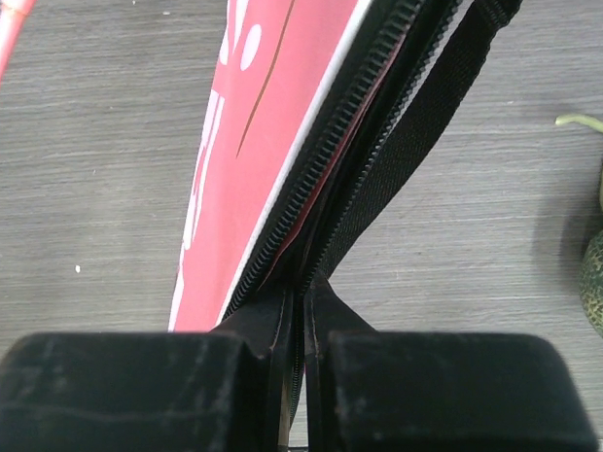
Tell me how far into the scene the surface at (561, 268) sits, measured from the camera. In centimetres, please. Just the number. 29.7
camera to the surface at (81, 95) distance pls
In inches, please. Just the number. 10.5
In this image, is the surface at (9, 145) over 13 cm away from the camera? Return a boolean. true
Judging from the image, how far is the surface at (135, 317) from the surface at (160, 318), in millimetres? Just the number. 21
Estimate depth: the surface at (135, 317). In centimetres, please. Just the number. 32.0
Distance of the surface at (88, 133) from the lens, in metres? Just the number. 0.275
